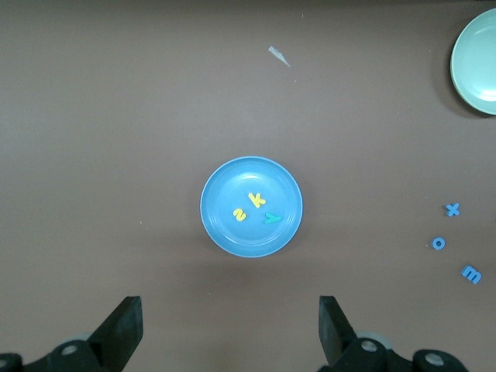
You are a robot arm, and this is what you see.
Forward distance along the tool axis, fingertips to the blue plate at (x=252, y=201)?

43.4 cm

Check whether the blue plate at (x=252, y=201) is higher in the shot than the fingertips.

yes

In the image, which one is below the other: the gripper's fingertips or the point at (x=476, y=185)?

the gripper's fingertips

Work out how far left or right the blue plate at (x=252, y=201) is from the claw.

1.3 cm to the right

